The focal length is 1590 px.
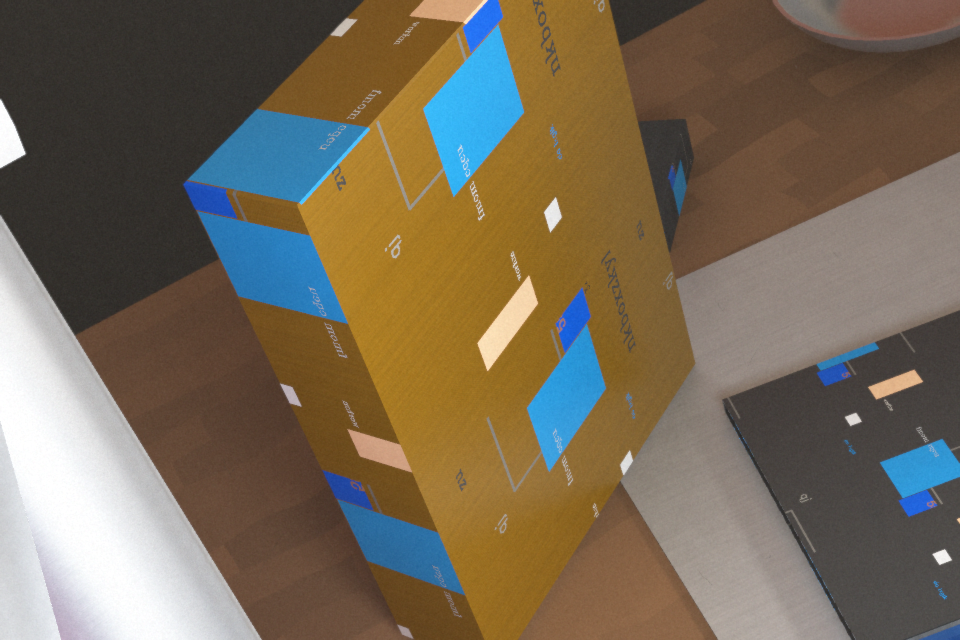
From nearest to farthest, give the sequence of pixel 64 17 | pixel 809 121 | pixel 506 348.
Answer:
pixel 506 348
pixel 809 121
pixel 64 17

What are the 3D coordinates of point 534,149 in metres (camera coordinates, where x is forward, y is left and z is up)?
(0.641, -0.022, 0.069)

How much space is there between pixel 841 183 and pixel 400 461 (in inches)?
14.91

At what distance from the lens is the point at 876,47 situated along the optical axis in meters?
0.924

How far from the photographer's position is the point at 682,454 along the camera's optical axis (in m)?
0.766

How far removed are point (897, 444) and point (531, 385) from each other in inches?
6.95

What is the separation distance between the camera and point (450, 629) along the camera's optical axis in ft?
2.286

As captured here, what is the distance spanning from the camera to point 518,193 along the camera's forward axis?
2.093ft

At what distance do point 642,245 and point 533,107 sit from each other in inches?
4.87

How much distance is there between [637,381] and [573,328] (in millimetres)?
74

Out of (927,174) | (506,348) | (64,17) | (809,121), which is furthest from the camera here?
(64,17)

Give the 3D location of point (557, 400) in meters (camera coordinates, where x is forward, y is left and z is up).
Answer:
(0.697, -0.034, -0.035)

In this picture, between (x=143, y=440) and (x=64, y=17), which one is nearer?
(x=143, y=440)

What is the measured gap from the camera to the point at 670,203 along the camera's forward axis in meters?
0.879

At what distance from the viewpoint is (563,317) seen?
68.7cm

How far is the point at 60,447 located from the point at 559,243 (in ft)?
1.029

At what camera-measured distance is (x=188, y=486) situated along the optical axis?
2.763 ft

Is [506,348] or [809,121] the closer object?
[506,348]

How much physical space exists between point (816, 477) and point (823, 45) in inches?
14.18

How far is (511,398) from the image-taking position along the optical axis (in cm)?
66.5

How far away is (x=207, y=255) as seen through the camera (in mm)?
2078

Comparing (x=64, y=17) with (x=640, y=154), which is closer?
(x=640, y=154)

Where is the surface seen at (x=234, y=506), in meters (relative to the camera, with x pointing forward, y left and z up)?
(0.822, 0.127, -0.096)
